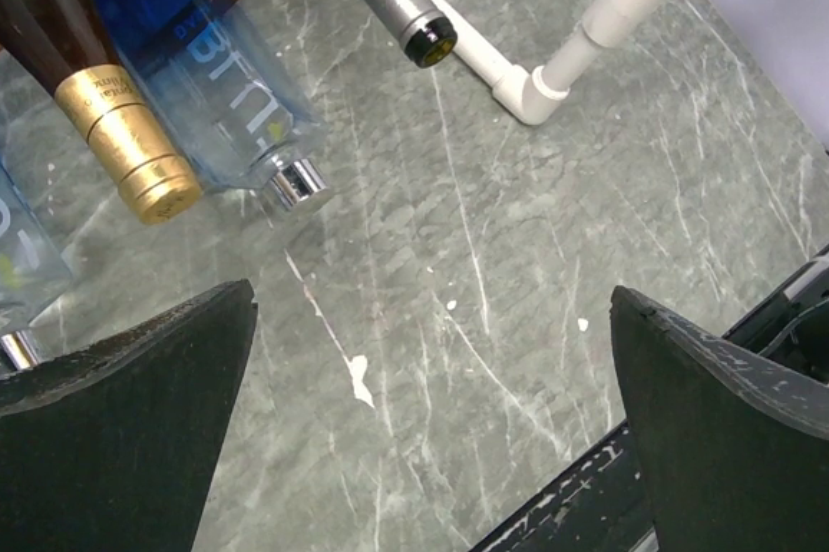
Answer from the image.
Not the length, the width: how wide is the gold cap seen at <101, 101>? 3 cm
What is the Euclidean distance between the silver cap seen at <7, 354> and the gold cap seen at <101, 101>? 11 cm
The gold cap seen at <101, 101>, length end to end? 7 cm
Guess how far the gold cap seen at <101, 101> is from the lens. 24 cm
